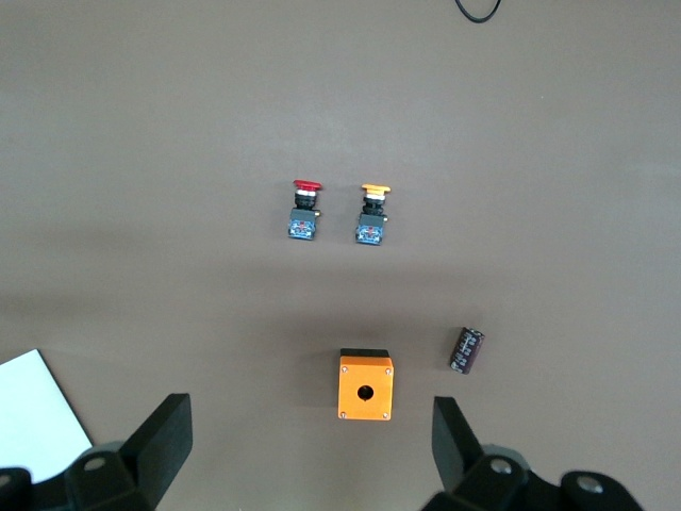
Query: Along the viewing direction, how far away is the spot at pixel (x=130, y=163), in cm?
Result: Estimated at 57.3 centimetres.
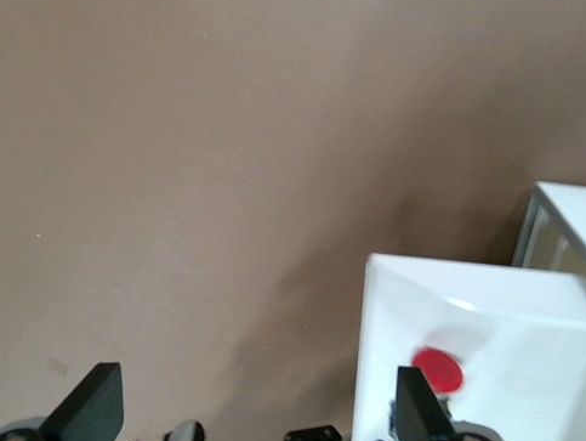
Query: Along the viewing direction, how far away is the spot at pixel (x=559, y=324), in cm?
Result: Estimated at 27.7 centimetres.
